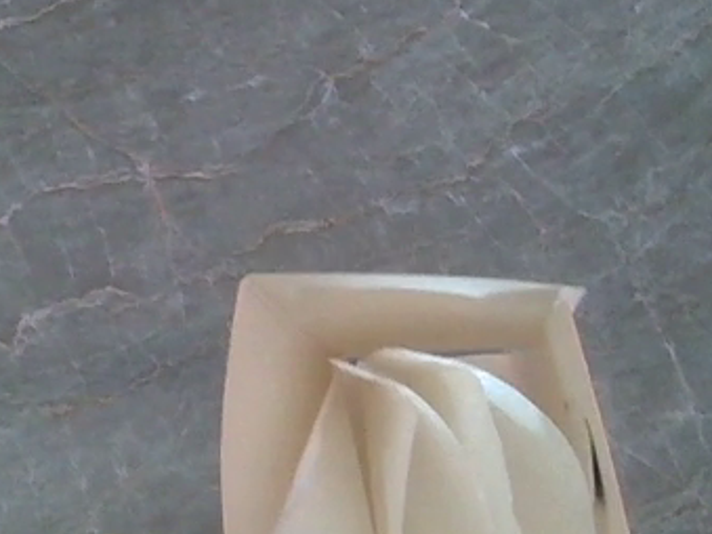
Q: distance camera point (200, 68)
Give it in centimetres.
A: 28.0
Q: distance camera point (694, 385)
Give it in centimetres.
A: 26.4
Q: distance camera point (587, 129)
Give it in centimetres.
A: 28.3
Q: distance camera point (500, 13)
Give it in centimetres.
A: 29.2
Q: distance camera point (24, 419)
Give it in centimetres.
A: 24.7
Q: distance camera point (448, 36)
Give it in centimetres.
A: 28.8
